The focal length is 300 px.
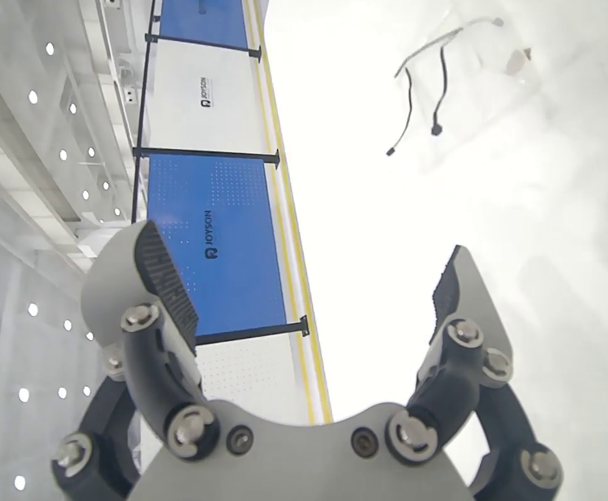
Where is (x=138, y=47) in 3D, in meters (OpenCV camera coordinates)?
(-2.561, -3.144, 4.240)

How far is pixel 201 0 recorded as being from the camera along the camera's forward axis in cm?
280.0

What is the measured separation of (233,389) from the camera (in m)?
1.962

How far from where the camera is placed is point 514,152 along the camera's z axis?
0.514 feet

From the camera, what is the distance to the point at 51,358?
14.829 feet

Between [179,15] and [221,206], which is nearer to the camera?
[221,206]

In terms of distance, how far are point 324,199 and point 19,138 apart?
5805 millimetres

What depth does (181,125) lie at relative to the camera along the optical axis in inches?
92.24

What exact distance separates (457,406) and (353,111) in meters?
0.301

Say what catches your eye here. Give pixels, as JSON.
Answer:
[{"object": "zip tie", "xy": [444, 72]}]

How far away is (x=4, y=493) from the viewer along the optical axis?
3.322m

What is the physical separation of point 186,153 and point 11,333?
417.5cm

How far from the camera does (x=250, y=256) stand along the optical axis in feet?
7.226

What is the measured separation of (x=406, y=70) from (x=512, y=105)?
10.4cm

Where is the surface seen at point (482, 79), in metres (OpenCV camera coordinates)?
(0.106, -0.101, 0.169)

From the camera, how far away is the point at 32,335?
4.301m

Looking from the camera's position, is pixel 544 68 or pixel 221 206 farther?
pixel 221 206

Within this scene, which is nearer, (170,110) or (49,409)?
(170,110)
